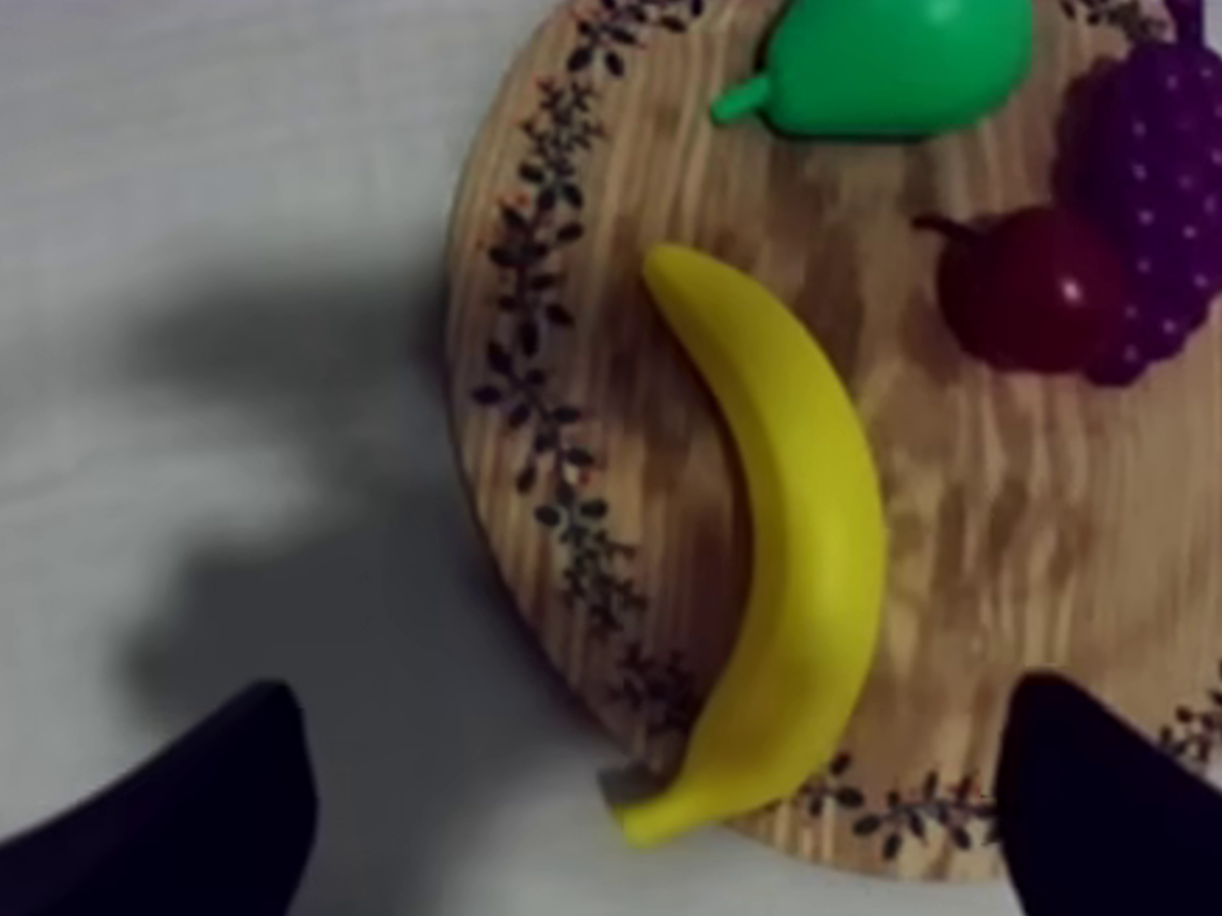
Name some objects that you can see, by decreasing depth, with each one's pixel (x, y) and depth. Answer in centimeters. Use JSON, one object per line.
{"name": "red cherry", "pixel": [1040, 290], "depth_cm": 27.2}
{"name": "yellow banana", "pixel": [799, 667], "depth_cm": 25.1}

